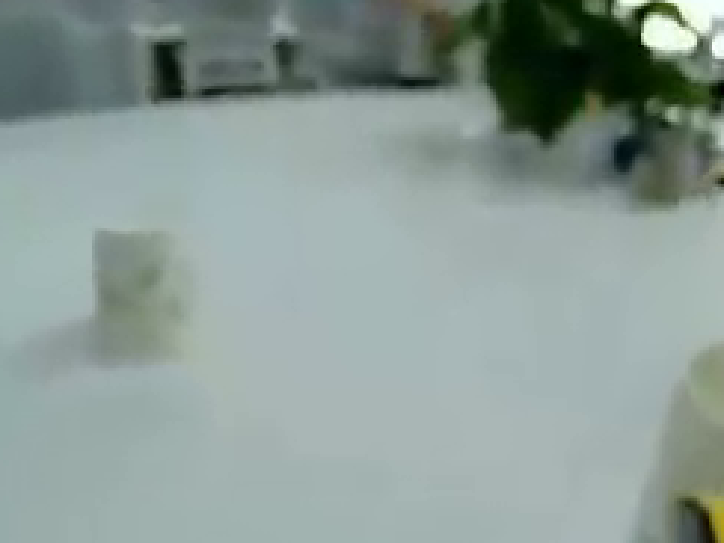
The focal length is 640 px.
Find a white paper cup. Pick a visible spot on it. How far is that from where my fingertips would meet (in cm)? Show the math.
Where the fingertips would meet: at (286, 485), depth ≈ 12.4 cm
White paper cup: at (146, 298), depth ≈ 37.1 cm
Forward = object depth - fingertip depth = 37.1 - 12.4 = 24.7 cm
Right of the fingertips ≈ -8.8 cm
Down from the fingertips ≈ -1.6 cm
Straight-line distance = √(forward² + right² + down²) = √(24.7² + (-8.8)² + (-1.6)²) = 26.3 cm
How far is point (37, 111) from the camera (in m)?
1.042
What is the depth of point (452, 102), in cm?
136.5
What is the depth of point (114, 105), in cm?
111.7
